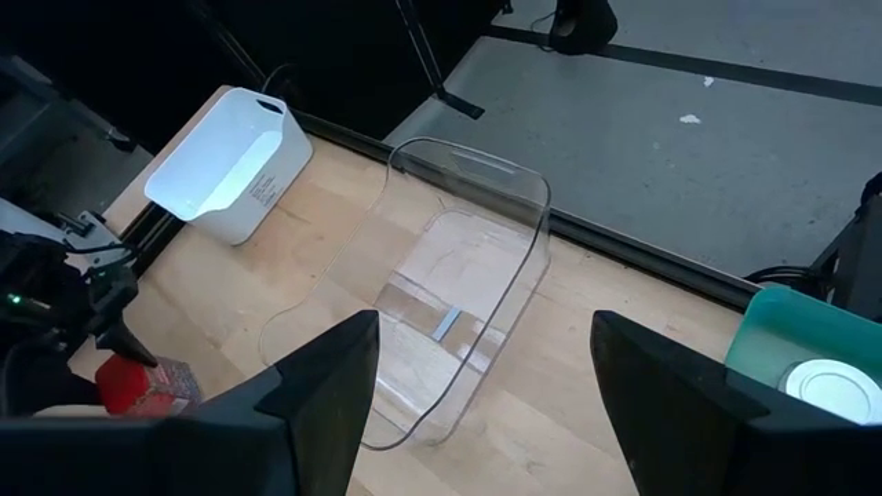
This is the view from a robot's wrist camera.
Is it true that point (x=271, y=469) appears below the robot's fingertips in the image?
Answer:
Yes
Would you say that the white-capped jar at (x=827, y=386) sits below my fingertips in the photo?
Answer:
Yes
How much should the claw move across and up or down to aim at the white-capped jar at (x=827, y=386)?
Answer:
Right by 20.2 centimeters, down by 10.0 centimeters
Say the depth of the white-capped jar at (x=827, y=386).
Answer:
24.3 centimeters
